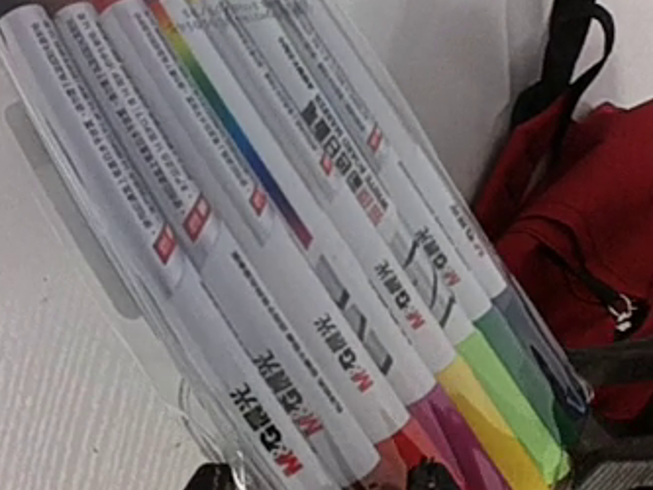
[request] How far into the scene is the point at x=271, y=195, counting from the camera? A rough figure will do. Don't use digits.
[reply] twelve centimetres
[request] How far into the scene is the point at x=289, y=338, counting from the camera? A rough figure will do. Don't use digits.
[reply] eleven centimetres
[request] How far into the scene is the point at x=377, y=375, counting from the camera? A rough figure will do. Don't use digits.
[reply] twelve centimetres
[request] How far into the scene is the point at x=316, y=87, counting from the camera? A rough figure will do. Don't use digits.
[reply] fourteen centimetres
[request] How far into the scene is the point at x=648, y=259, counting from the camera? A rough figure will do. Don't use digits.
[reply] thirty centimetres
[request] How far into the scene is the point at x=51, y=334, counting from the camera? A rough figure will do. Don't use digits.
[reply] seventeen centimetres
[request] what's the real distance the point at x=648, y=259 to the point at x=289, y=338
A rough figure will do. Don't use digits.
[reply] twenty-five centimetres
